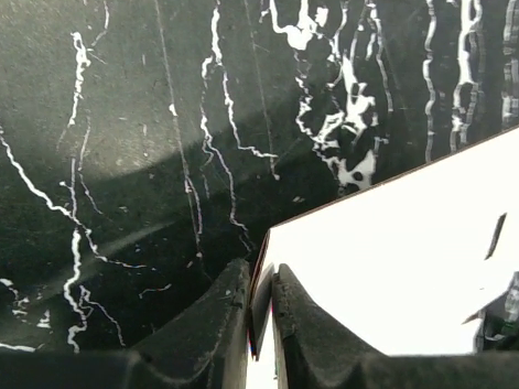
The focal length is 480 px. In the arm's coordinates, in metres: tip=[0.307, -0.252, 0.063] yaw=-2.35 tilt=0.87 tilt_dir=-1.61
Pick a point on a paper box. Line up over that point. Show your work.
Paper box: pixel (425, 261)
Where the gripper would land: (180, 226)
Offset right in the image ≈ 0.087 m
Offset up in the image ≈ -0.022 m
Image right, in the arm's axes = (cos(yaw), sin(yaw)) = (cos(-2.35), sin(-2.35)) = (-0.703, -0.711)
Image up, in the arm's axes = (-sin(yaw), cos(yaw)) = (0.711, -0.703)
Move = offset right × image right + offset up × image up = 0.087 × (-0.703, -0.711) + (-0.022) × (0.711, -0.703) = (-0.077, -0.046) m
Goal = tip + move = (0.307, -0.252) + (-0.077, -0.046) = (0.230, -0.298) m
Distance to move = √((-0.077)² + (-0.046)²) = 0.090 m
Lined up before the move (within 0.02 m)? 0.090 ≥ 0.02, so no
